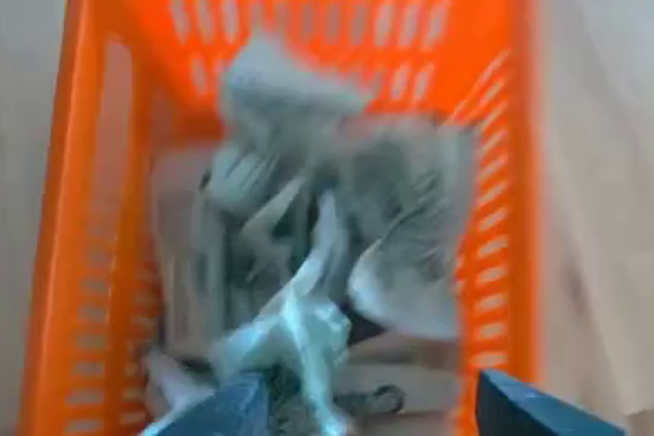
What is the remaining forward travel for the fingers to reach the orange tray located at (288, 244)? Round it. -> 5 centimeters
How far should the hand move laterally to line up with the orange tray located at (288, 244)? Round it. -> left by 2 centimeters
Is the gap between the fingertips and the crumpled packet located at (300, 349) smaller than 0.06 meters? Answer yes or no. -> yes
